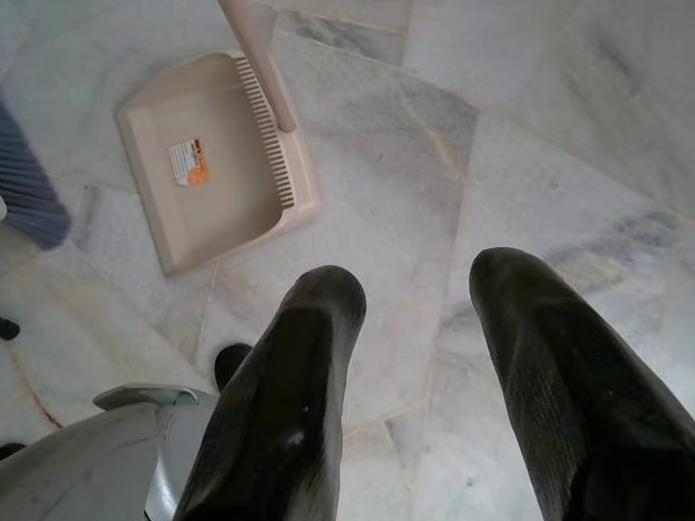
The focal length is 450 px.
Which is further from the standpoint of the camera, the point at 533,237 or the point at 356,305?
the point at 533,237

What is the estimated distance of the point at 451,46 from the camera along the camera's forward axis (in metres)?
0.680

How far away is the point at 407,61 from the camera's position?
2.210ft

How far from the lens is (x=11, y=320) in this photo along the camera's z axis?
621mm

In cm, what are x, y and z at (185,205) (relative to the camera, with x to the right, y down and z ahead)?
(-22.7, -7.6, 62.5)

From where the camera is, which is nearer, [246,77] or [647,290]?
[246,77]

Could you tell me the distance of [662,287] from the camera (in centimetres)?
66.4

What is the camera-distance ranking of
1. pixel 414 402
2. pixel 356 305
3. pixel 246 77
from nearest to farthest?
pixel 356 305
pixel 246 77
pixel 414 402

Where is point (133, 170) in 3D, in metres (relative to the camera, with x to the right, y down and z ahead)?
(-0.303, -0.128, 0.631)

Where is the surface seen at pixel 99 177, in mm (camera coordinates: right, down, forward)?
(-354, -118, 634)

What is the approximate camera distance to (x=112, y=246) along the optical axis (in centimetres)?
63.2

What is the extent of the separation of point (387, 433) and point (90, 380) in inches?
16.66

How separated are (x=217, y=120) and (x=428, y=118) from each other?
308mm

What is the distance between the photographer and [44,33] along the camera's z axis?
0.649m

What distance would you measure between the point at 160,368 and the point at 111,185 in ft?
0.883

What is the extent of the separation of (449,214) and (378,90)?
21.5cm

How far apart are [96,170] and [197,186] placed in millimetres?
151

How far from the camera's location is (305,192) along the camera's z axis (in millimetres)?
561

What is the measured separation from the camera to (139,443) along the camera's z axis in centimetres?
24.7

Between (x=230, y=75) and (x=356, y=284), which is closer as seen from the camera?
(x=356, y=284)

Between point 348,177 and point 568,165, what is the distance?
33.7 centimetres

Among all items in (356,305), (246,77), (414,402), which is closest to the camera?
(356,305)

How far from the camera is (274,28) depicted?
66.3cm
